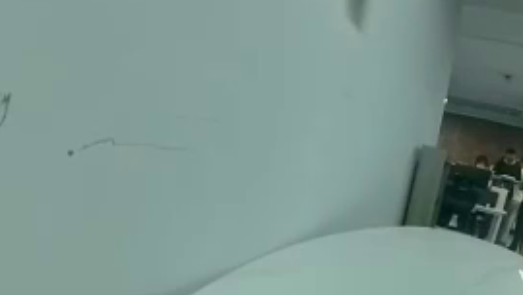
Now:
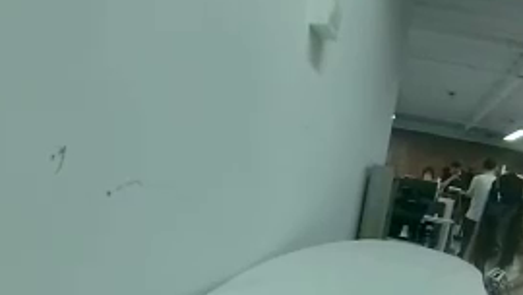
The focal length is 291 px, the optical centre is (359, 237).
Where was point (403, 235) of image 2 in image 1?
[452, 225]
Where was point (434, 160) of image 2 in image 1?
[489, 147]
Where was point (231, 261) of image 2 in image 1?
[244, 244]
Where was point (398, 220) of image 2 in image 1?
[447, 208]
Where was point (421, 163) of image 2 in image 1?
[474, 151]
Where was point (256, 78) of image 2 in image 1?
[277, 27]
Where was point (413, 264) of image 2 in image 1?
[455, 257]
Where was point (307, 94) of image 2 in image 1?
[344, 55]
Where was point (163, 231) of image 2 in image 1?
[148, 205]
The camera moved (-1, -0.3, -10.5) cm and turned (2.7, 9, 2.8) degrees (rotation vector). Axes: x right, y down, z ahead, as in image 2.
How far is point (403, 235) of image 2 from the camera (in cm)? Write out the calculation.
In image 1: (452, 225)
Lens distortion: small
Corrected for the turn = (452, 225) rotated by (-2.7, -9, -2.8) degrees = (403, 236)
Disparity in y = 236 - 235 = 1 px, too small to triangulate
Estimated depth ~ 400.9 cm
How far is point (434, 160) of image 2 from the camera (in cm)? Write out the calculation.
In image 1: (489, 147)
Lens distortion: too large to triangulate
Estimated depth ~ 456.8 cm
